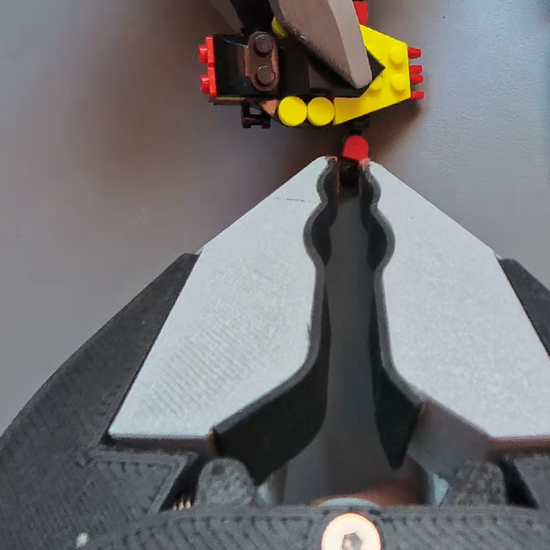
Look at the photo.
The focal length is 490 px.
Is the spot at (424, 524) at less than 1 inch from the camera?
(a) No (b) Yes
a
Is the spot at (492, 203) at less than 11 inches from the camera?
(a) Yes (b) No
a
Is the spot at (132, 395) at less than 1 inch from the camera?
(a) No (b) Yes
a
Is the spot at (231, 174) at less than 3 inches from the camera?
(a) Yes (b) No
b
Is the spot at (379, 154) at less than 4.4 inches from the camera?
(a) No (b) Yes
a
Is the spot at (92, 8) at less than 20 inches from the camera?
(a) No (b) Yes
b
